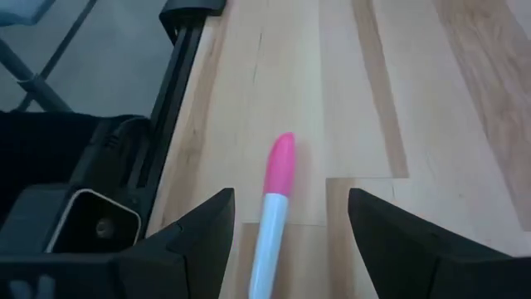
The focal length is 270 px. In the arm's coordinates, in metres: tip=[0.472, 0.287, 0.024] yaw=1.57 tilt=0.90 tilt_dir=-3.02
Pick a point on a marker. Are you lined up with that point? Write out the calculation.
Marker: at (278, 179)
Spot straight below the gripper: (295, 217)
Gap right in the picture: about -0.007 m
Gap up in the picture: about 0.016 m
Picture right, in the arm's axes = (cos(yaw), sin(yaw)) = (cos(1.57), sin(1.57)) = (0.001, 1.000)
Picture up, in the arm's axes = (-sin(yaw), cos(yaw)) = (-1.000, 0.001)
Move = gap right * picture right + gap up * picture up = -0.007 * (0.001, 1.000) + 0.016 * (-1.000, 0.001) = (-0.016, -0.007) m
Goal = tip + move = (0.472, 0.287) + (-0.016, -0.007) = (0.456, 0.280) m
Length of the move = sqrt((-0.016)^2 + (-0.007)^2) = 0.017 m
Lined up (within 0.02 m)? 0.017 < 0.02, so yes
